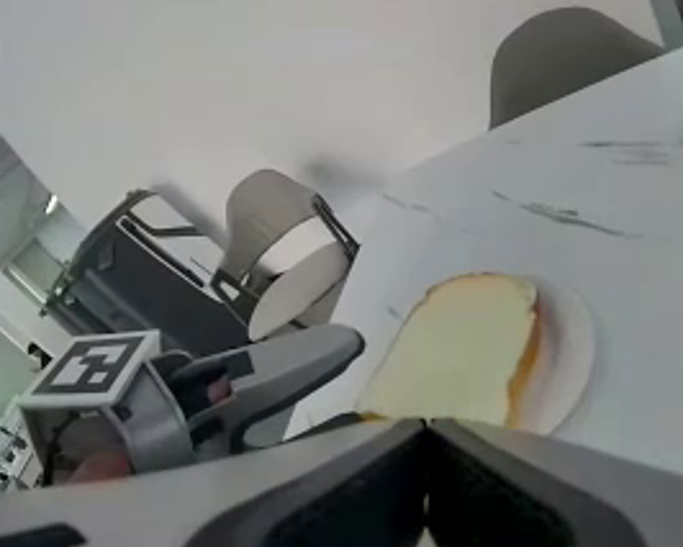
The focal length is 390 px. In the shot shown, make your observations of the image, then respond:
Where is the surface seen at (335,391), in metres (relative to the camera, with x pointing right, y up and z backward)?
(-0.008, -0.111, -0.364)

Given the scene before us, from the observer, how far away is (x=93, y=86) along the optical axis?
6.515 ft

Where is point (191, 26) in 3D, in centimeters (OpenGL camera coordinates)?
(-71.2, 107.2, -152.9)

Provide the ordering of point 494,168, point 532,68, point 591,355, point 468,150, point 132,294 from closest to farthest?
point 591,355, point 494,168, point 468,150, point 532,68, point 132,294

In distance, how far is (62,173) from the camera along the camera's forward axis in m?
2.71

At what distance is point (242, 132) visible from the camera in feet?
6.06

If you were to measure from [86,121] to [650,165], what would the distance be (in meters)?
2.85

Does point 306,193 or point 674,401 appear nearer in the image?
point 674,401

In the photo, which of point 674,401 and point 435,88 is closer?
point 674,401

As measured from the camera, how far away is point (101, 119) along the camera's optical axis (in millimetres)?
2142

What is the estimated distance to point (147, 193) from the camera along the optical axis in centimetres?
220.6

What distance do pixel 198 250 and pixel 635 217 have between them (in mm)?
2324

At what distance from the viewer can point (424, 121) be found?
4.846ft

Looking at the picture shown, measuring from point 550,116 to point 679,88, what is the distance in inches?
6.90

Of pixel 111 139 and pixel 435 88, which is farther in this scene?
pixel 111 139

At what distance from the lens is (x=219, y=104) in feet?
5.83

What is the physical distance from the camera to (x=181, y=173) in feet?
7.23

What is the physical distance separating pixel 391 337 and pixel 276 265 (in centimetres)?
217.7

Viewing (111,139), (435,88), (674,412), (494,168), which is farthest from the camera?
(111,139)

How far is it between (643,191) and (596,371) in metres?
0.18

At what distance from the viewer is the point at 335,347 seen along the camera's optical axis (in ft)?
0.73

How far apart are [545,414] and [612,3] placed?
137.6cm

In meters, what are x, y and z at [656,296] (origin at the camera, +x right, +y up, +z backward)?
(0.204, -0.020, -0.204)
